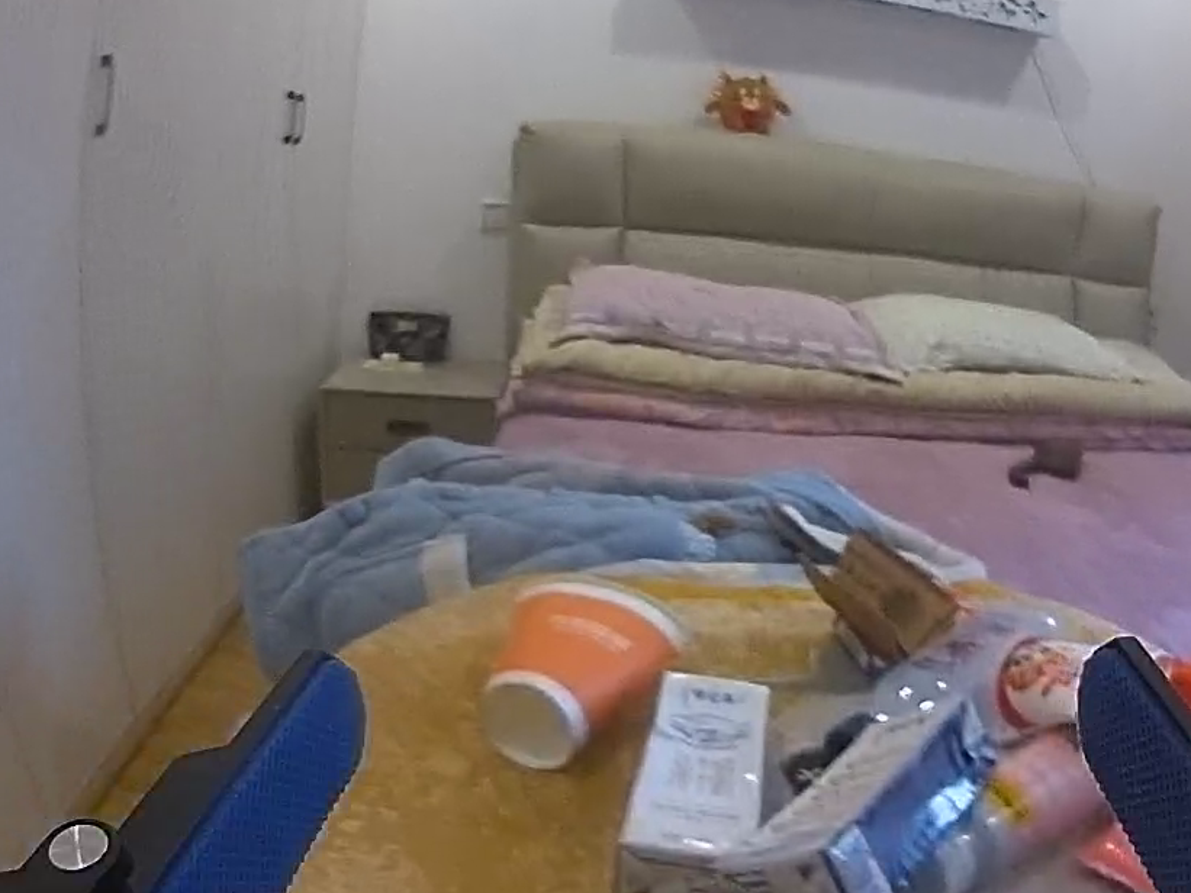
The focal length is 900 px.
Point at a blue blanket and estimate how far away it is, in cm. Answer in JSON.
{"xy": [463, 522], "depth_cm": 79.4}
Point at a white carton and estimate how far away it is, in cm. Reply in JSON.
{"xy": [698, 790], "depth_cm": 35.3}
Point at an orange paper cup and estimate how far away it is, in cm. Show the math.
Location: (572, 660)
Opposite edges: (497, 650), (637, 702)
Apparent span = sqrt((637 - 497)^2 + (702 - 650)^2) = 149 px
True span: about 7.4 cm
Distance from the camera = focal length * true span / apparent span = 900 * 7.4 / 149 = 44.7 cm
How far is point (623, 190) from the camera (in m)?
2.260
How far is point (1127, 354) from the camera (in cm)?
219.9
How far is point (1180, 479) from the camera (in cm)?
170.4
